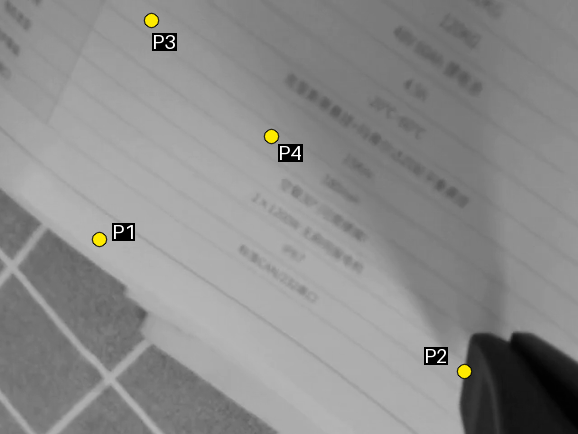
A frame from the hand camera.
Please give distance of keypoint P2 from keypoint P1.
around 95 mm
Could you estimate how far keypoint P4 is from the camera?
around 126 mm
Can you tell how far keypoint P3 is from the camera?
around 126 mm
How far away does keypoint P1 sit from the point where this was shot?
around 144 mm
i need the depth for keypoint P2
around 119 mm
